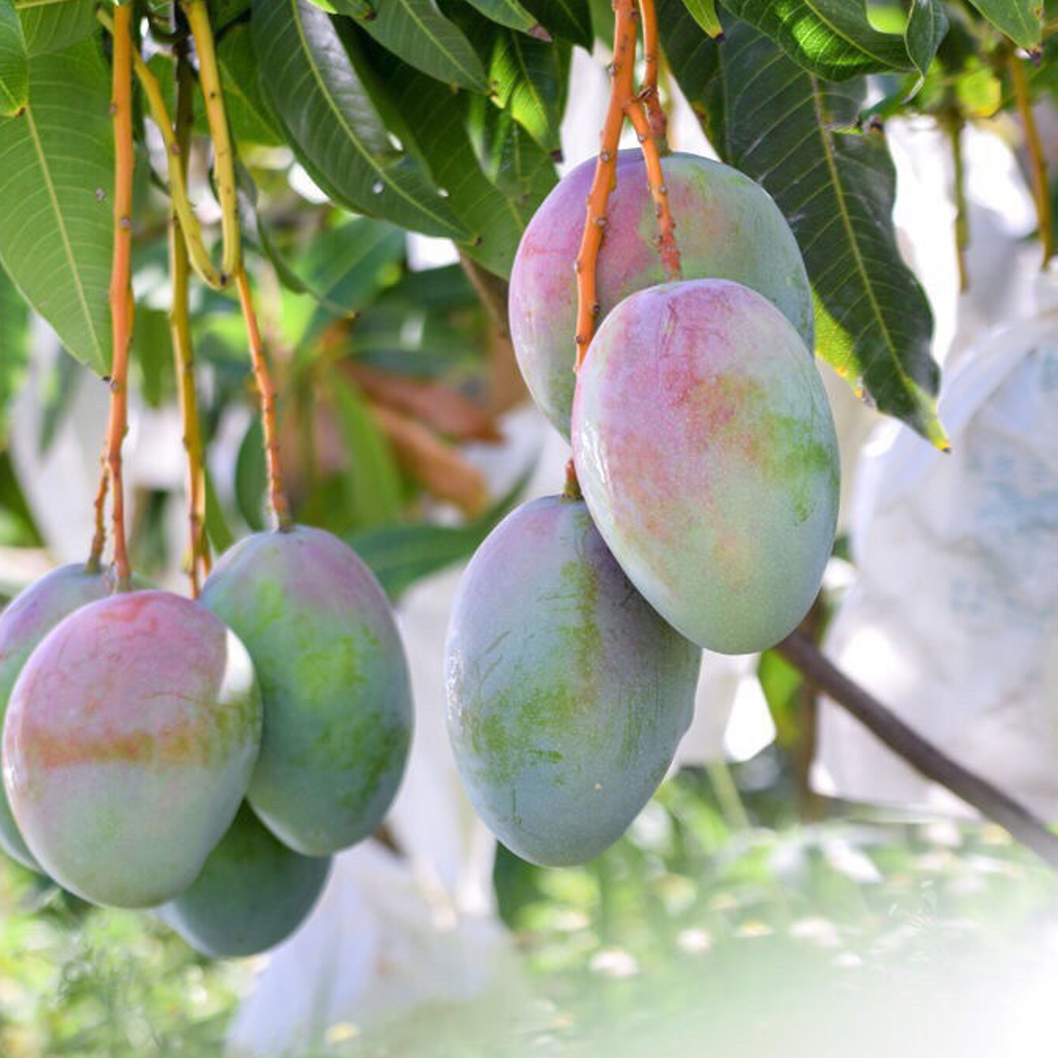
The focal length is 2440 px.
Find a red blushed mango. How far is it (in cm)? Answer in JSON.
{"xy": [710, 459], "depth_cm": 75.0}
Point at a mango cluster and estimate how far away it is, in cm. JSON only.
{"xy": [641, 504], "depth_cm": 75.4}
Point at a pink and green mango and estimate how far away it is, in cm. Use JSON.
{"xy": [561, 686], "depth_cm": 80.8}
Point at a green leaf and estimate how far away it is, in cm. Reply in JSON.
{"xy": [818, 203], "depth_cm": 92.0}
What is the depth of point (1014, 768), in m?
1.268
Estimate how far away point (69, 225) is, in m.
1.008
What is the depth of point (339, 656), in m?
0.961
